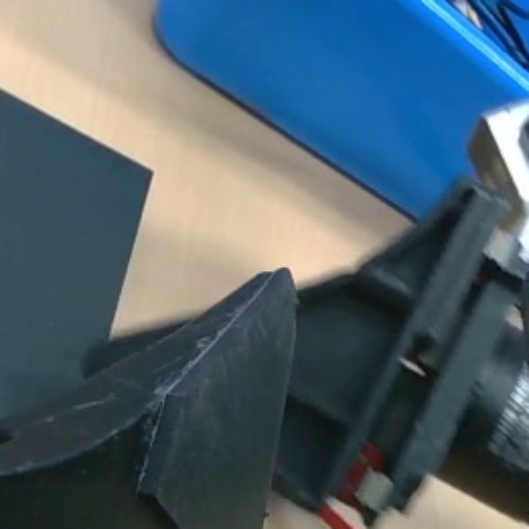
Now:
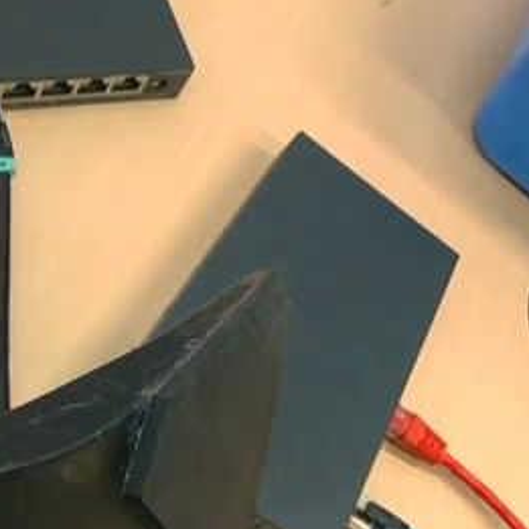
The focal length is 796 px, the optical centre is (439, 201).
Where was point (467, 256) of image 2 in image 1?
[163, 172]
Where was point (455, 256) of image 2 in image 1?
[147, 173]
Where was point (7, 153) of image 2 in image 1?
out of view
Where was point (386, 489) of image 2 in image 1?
hidden
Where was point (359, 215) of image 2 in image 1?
[7, 138]
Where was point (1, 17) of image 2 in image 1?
out of view
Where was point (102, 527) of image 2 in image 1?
on the gripper
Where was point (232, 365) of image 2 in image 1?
on the gripper
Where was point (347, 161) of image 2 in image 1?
out of view
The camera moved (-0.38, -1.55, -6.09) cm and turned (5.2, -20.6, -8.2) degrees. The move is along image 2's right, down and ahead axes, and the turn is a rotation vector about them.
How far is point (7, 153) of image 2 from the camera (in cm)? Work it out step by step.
In image 1: out of view, so can't triangulate
Depth by eye ~ 28.9 cm
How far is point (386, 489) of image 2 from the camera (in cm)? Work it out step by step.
In image 1: hidden, so can't triangulate
Depth by eye ~ 33.1 cm
